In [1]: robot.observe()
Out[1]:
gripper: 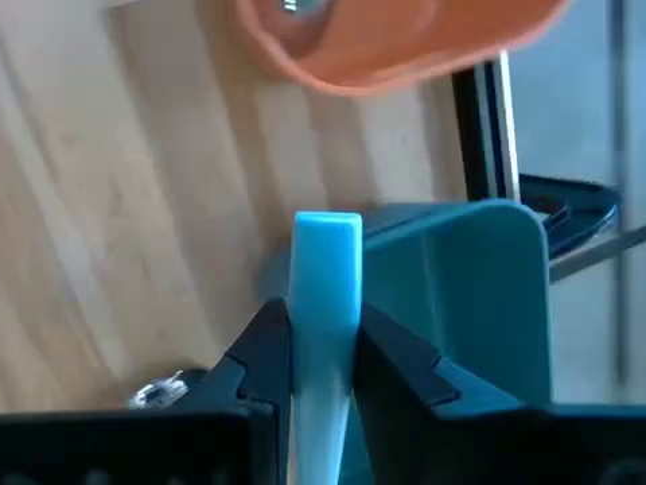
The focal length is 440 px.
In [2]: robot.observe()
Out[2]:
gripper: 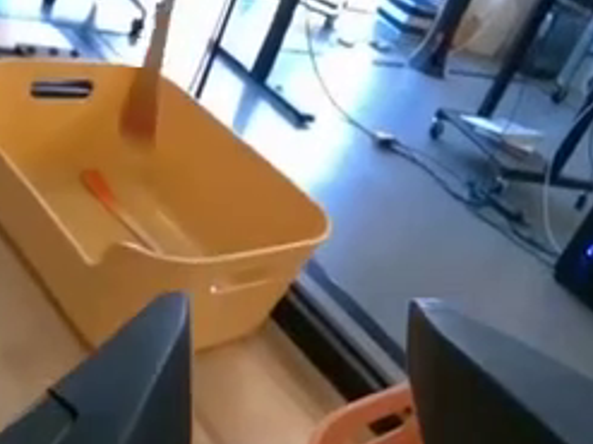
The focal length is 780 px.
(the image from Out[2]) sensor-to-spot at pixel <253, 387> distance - 42.3cm
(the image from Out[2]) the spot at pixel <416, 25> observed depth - 490.3cm
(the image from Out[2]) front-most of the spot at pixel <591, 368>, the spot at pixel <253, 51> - the spot at pixel <591, 368>
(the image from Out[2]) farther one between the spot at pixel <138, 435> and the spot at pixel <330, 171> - the spot at pixel <330, 171>
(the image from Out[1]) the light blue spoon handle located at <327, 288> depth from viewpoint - 8.6cm
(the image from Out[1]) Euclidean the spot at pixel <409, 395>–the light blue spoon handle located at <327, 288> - 2.7cm
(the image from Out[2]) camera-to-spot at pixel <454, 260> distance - 273.7cm
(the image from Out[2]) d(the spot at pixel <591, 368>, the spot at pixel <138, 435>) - 259.1cm
